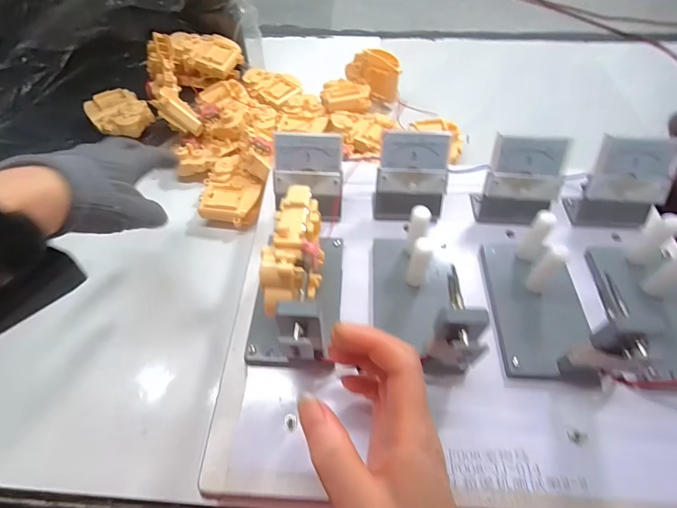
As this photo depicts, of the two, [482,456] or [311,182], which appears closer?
[482,456]

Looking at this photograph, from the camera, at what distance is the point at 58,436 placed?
31.2 centimetres

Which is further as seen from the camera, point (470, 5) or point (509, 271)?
point (470, 5)

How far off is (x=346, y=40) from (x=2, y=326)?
0.738m

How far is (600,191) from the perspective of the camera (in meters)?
0.340

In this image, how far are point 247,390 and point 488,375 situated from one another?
180mm

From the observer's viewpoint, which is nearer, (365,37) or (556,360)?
(556,360)

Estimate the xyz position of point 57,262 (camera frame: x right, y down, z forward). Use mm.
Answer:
(-191, 6, 249)

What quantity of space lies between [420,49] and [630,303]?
2.020 feet

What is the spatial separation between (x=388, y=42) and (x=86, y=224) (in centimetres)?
69.8

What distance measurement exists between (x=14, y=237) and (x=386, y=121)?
44.9cm

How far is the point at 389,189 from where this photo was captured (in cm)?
34.8

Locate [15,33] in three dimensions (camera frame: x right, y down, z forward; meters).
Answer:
(-0.449, -0.306, 0.512)

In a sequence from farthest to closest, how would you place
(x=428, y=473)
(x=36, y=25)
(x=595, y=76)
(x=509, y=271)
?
(x=595, y=76)
(x=36, y=25)
(x=509, y=271)
(x=428, y=473)

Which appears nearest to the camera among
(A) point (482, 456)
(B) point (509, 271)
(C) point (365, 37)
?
(A) point (482, 456)

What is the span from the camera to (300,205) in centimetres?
27.4

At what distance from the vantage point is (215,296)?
39.4 centimetres

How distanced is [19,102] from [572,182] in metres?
0.751

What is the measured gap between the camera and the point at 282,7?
2.657ft

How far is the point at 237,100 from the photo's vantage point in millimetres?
510

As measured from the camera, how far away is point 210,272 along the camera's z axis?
1.350ft

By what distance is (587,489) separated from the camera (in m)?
0.237

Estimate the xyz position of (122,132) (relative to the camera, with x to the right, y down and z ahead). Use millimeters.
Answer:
(-290, -162, 495)
